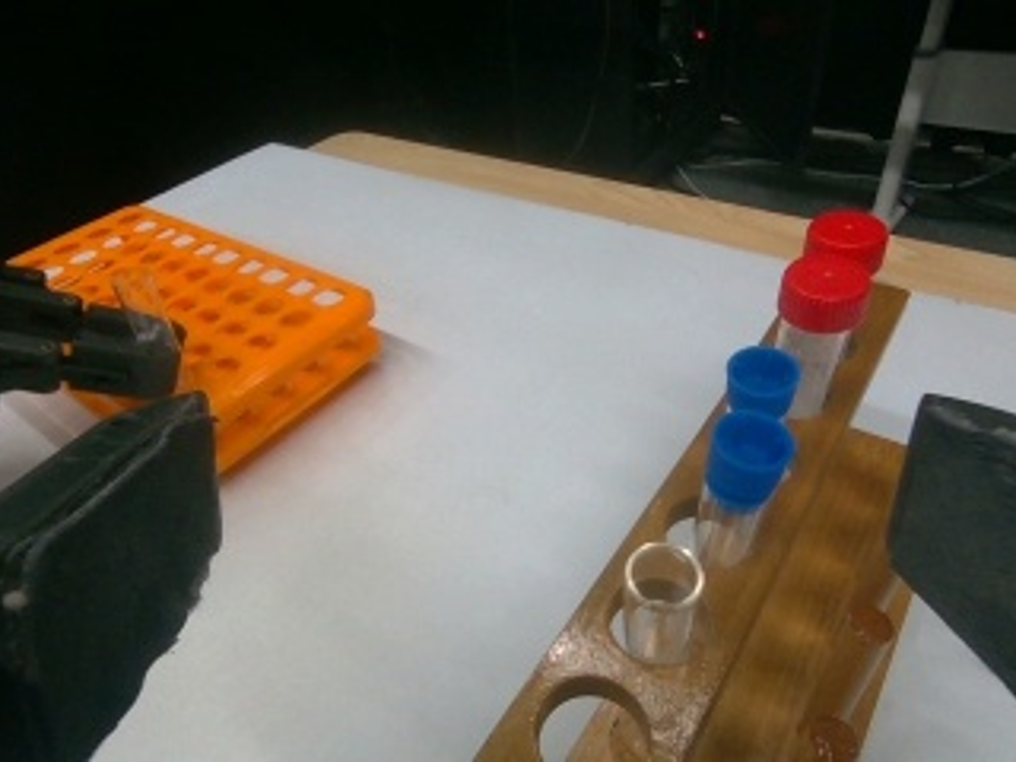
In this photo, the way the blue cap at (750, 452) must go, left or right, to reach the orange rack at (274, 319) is left.
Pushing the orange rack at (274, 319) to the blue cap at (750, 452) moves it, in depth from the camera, closer
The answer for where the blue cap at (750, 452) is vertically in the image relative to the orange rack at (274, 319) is down.
